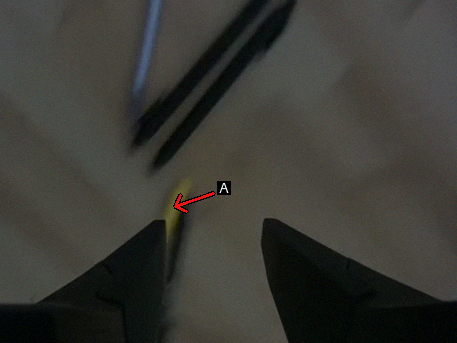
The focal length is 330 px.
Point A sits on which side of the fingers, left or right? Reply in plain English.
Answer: It's left for point A.
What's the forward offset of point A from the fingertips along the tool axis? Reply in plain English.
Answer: I'd say 11.0 cm.
